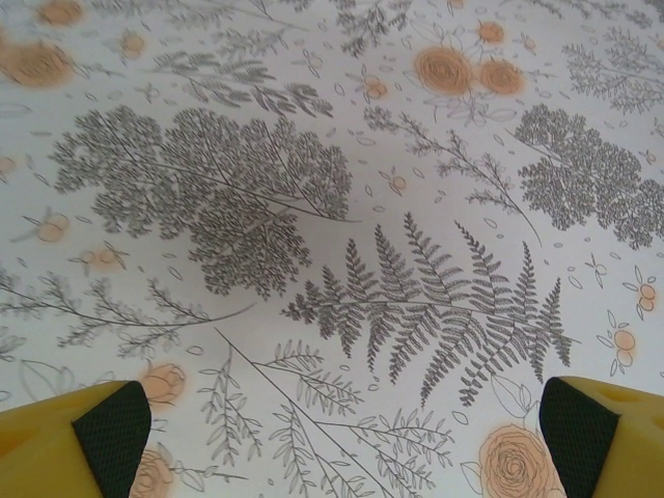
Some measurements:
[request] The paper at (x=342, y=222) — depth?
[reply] roughly 8.8 inches
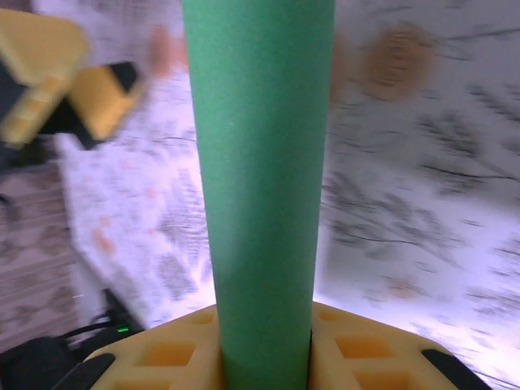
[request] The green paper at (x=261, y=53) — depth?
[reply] roughly 1.7 inches
